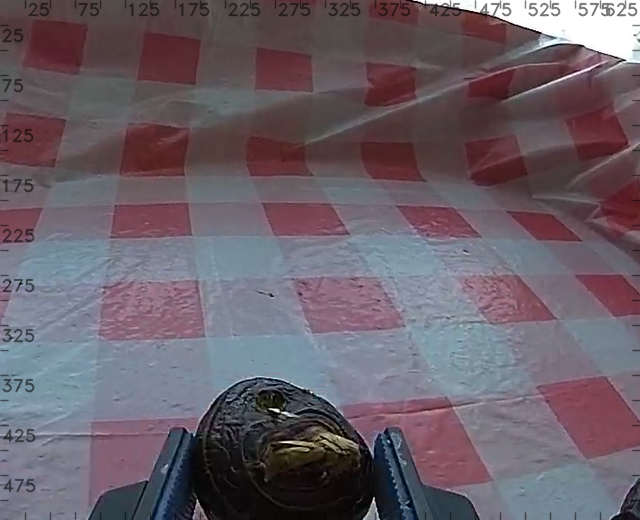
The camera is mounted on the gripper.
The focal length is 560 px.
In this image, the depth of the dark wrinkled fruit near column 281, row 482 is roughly 101 mm.
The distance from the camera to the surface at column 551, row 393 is 285 mm.
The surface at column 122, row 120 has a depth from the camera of 472 mm.
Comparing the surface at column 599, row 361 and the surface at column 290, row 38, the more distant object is the surface at column 290, row 38.
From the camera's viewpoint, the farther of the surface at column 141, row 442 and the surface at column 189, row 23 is the surface at column 189, row 23.
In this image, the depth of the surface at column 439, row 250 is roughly 412 mm.
